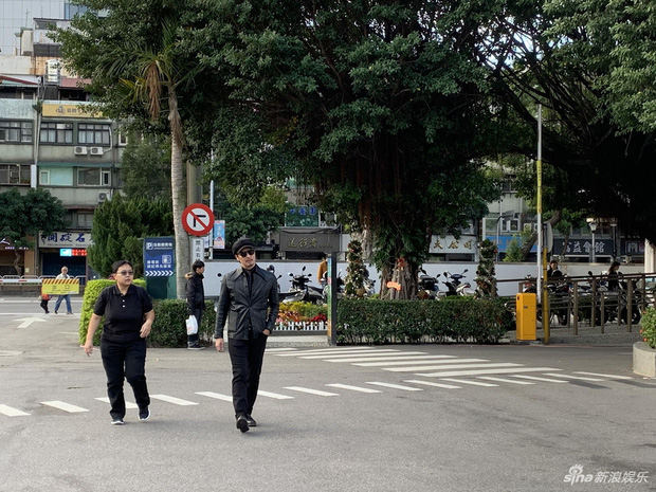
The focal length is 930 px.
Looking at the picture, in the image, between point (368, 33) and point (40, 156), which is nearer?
point (368, 33)

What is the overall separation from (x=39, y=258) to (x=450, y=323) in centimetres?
4310

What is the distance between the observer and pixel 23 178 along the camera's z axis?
57.8m

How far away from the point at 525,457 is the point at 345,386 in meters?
4.87

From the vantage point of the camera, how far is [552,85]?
2238 cm

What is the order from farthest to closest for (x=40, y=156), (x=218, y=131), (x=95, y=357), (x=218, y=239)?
(x=40, y=156) > (x=218, y=239) > (x=218, y=131) > (x=95, y=357)

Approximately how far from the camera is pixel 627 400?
1127cm

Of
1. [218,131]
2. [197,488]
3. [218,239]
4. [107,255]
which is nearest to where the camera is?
[197,488]

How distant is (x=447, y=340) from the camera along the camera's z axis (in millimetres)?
20750

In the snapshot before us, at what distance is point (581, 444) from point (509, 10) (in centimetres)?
1281

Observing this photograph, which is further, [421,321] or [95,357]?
[421,321]

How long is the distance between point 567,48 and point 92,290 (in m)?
10.5

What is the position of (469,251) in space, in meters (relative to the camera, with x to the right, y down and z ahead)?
(9.56, 0.36, 62.72)

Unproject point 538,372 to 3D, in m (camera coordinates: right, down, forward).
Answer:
(3.23, 1.96, 14.27)

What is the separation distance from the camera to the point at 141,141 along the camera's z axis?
173 feet

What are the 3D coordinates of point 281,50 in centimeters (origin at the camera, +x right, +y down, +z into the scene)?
(-89, -378, 1788)

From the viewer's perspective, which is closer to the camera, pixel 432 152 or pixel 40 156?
pixel 432 152

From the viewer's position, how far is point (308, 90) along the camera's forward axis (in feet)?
58.3

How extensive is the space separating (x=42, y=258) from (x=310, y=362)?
46.3m

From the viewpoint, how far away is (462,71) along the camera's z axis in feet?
60.6

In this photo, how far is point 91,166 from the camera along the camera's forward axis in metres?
58.4

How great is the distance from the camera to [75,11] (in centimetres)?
7794

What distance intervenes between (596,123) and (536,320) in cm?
507
